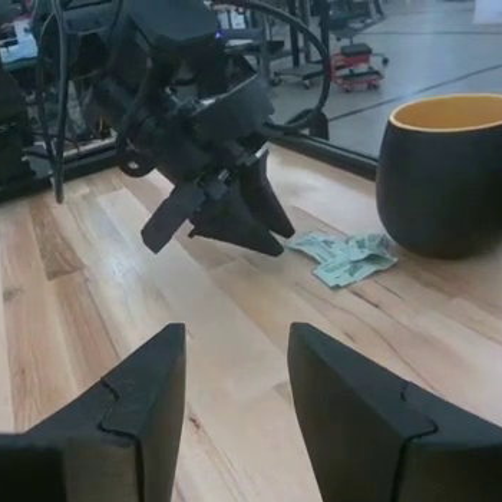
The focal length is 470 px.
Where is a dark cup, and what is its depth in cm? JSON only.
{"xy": [455, 172], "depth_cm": 30.8}
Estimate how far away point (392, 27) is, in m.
5.04
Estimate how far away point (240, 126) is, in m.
0.35
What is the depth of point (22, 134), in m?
0.66
